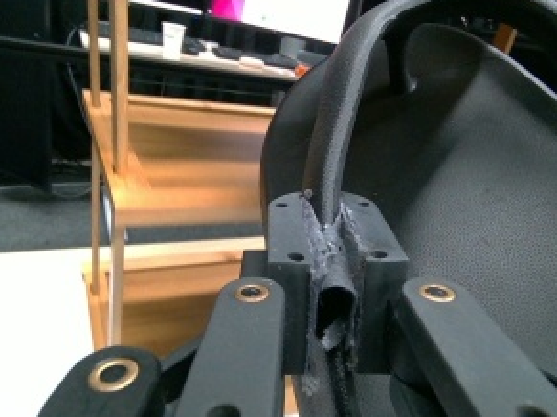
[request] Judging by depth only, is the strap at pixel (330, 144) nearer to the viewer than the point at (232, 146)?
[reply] yes
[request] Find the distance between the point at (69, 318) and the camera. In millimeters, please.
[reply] 382 mm
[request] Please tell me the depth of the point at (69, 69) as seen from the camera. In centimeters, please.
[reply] 183.7 cm
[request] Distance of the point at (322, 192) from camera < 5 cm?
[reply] no
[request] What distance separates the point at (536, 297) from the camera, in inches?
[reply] 6.4 in
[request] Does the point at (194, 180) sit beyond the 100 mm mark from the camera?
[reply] yes
